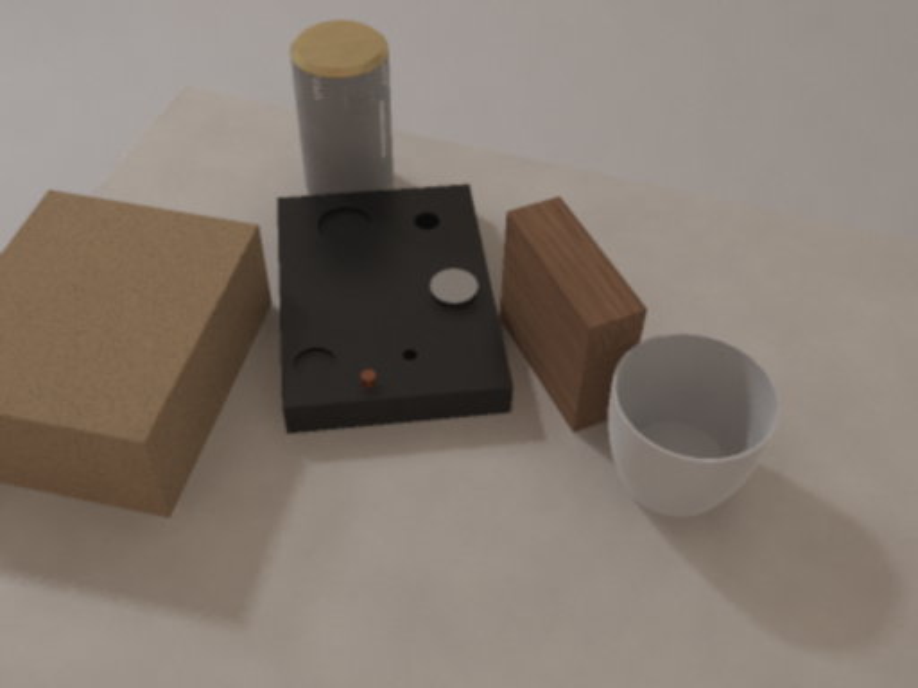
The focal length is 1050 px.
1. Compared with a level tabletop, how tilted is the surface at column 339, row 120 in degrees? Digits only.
90
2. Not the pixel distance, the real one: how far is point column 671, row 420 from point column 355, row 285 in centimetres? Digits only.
21.9
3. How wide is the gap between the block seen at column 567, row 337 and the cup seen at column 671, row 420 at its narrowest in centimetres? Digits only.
0.4
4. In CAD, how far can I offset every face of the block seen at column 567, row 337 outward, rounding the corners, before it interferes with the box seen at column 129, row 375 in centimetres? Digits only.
15.3
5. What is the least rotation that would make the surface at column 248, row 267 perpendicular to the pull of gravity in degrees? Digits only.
89
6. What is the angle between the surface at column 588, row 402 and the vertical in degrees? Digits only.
0
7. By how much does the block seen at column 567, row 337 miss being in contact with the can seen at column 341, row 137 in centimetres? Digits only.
14.1
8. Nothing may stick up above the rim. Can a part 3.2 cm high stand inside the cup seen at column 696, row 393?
yes
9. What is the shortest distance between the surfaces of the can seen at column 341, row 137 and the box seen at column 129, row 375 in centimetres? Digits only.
9.8
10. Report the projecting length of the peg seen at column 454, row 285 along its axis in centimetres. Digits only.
0.6
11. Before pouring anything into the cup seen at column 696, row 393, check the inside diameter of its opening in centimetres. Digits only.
8.6
